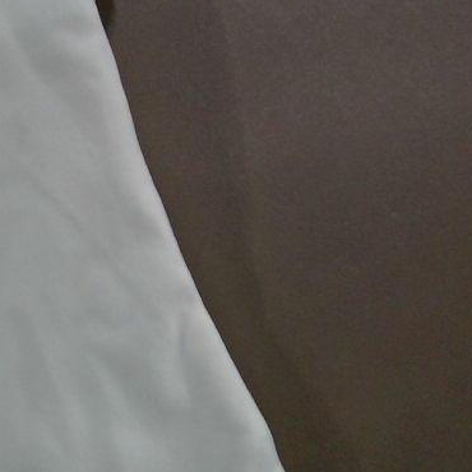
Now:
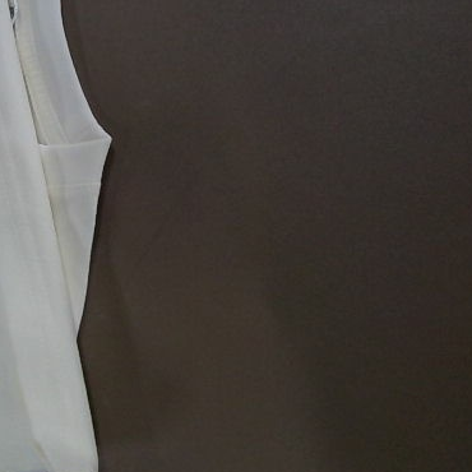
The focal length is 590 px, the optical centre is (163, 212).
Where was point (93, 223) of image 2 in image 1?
out of view
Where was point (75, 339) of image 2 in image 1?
out of view
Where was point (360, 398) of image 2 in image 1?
out of view
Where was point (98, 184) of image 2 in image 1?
out of view
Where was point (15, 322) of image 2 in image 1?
out of view
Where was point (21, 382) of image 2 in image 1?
out of view
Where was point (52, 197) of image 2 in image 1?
out of view
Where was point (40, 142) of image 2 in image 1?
out of view
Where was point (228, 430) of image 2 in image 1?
out of view
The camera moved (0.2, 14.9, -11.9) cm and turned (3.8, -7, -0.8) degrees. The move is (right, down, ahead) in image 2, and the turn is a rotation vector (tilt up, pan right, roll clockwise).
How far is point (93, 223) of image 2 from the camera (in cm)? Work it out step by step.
Same point in image 1: out of view, so can't triangulate
Depth by eye ≈ 28.3 cm
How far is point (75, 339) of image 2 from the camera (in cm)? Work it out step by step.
Same point in image 1: out of view, so can't triangulate
Depth by eye ≈ 27.7 cm
